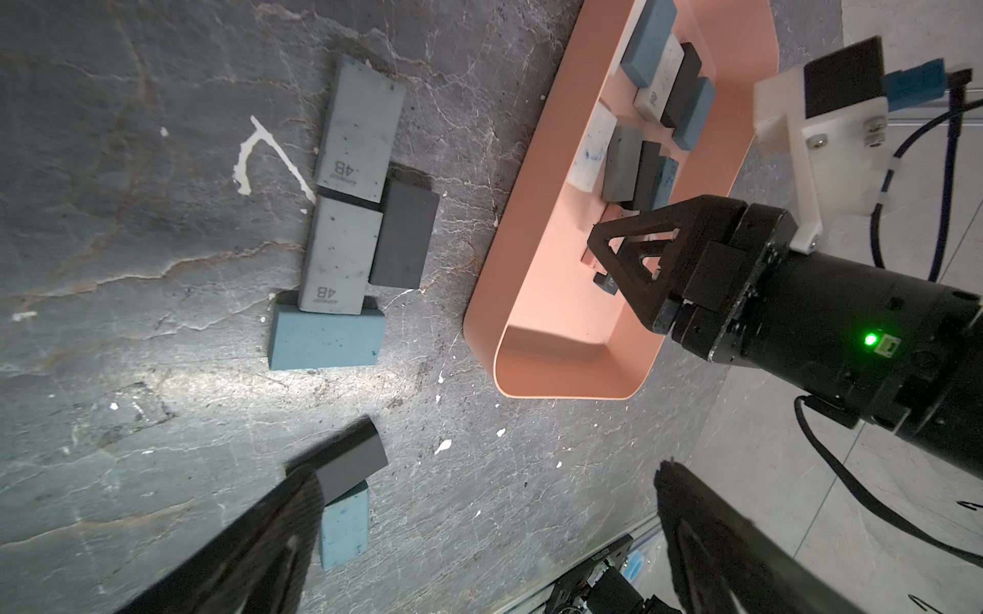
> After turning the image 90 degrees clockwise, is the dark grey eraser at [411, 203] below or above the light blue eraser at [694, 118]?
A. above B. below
A.
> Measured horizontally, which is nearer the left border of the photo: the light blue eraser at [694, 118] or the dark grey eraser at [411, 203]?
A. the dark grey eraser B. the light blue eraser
A.
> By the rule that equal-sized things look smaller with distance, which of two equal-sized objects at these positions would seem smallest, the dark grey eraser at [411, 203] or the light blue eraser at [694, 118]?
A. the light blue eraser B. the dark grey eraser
A.
